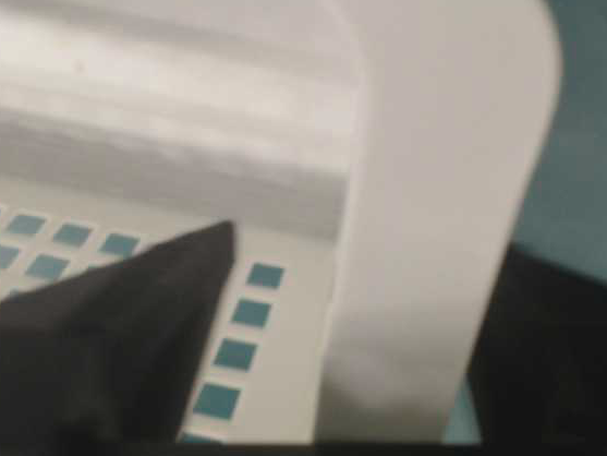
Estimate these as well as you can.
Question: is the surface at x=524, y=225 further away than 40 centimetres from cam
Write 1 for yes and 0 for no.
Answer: 0

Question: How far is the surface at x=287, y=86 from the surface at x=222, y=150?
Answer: Approximately 2.9 centimetres.

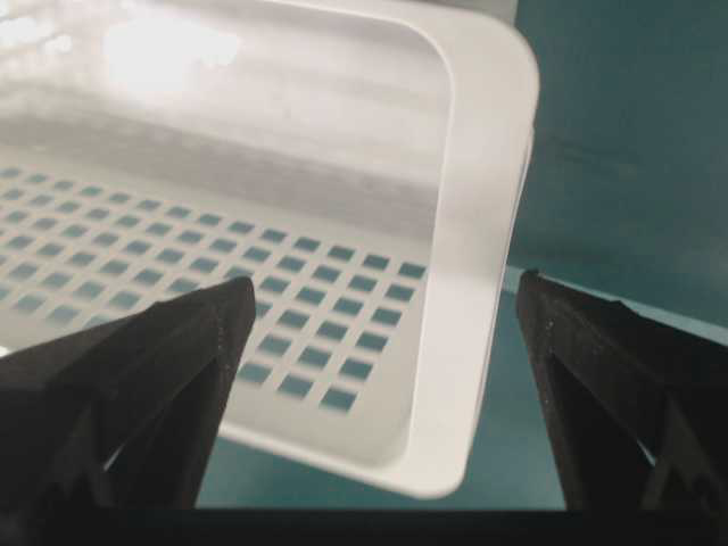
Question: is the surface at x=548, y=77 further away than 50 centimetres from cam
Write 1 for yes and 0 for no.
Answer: 0

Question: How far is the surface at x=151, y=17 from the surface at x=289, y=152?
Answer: Approximately 7.5 centimetres.

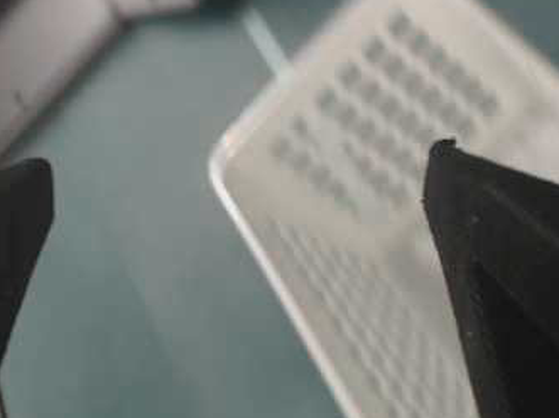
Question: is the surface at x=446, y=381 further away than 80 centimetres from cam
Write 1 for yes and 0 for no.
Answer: 0

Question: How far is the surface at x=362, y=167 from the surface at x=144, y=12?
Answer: Approximately 24.5 centimetres.

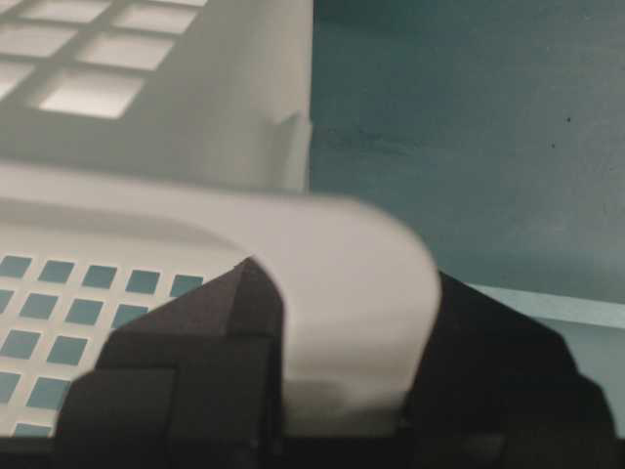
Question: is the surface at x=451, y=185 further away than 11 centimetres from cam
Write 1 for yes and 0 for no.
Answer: 1

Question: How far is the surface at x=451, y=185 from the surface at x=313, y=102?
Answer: Approximately 5.6 centimetres.

